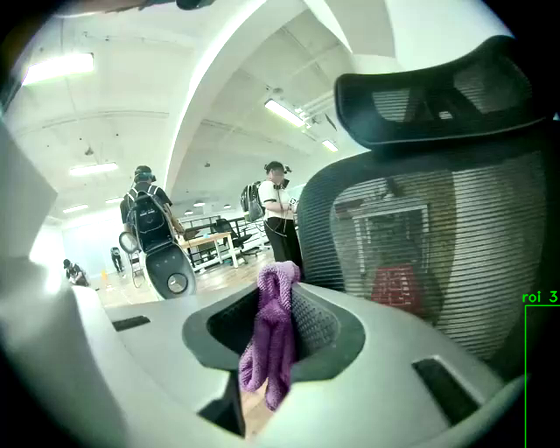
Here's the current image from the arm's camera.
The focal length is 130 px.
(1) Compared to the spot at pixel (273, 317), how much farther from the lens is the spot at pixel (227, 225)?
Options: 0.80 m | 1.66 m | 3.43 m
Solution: 3.43 m
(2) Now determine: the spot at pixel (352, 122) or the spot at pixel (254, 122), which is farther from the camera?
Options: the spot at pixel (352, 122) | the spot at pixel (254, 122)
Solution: the spot at pixel (254, 122)
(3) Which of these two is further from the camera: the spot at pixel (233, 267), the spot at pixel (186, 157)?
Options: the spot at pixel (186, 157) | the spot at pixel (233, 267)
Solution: the spot at pixel (186, 157)
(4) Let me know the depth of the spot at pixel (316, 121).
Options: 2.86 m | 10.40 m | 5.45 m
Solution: 2.86 m
